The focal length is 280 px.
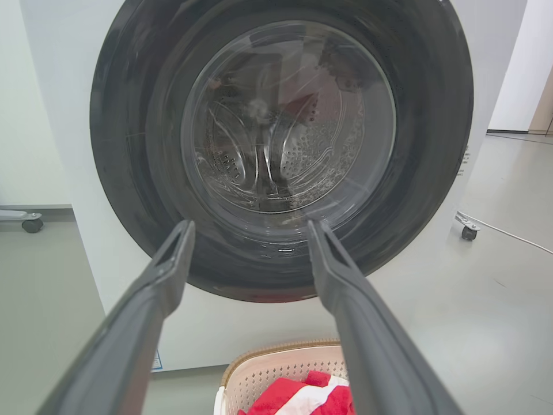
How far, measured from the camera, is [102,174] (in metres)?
0.33

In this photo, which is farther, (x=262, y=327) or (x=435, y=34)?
(x=262, y=327)

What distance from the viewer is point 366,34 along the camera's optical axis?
1.115 feet

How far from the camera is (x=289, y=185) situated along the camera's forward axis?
45.1 centimetres

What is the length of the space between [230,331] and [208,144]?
1.131ft

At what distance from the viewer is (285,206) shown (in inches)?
17.90

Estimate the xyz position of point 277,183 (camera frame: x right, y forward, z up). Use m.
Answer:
(0.001, 0.446, 0.037)

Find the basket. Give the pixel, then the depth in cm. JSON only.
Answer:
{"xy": [277, 360], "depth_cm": 47.0}

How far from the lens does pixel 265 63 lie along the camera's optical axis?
0.35 meters

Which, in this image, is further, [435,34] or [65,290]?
[65,290]

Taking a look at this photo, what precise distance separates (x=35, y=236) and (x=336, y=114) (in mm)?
1151

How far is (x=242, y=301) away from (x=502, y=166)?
239.1 centimetres

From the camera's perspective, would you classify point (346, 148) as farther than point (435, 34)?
Yes

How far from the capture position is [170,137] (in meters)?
0.34

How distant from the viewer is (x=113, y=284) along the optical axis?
0.42m

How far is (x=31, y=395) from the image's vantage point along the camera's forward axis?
47.0cm

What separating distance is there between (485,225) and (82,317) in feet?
5.33

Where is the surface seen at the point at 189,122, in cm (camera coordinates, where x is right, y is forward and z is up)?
(-10.9, 35.1, 10.7)
